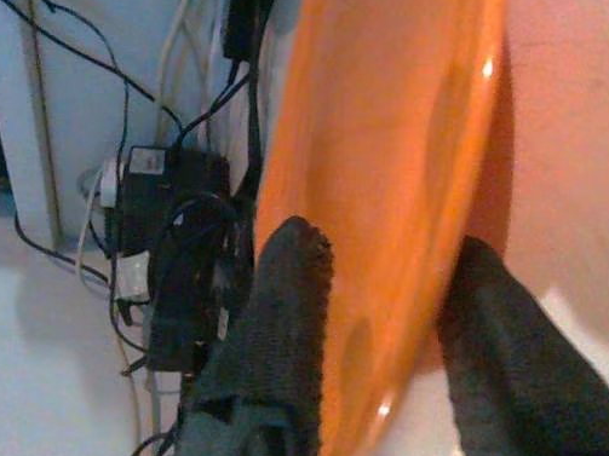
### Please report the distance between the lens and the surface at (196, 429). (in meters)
0.064 m.

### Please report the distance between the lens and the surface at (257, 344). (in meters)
0.067 m.

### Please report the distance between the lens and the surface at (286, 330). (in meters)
0.068 m.

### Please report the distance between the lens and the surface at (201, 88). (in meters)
0.499 m.

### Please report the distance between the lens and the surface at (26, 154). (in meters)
0.541 m.

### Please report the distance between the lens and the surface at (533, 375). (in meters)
0.063 m.

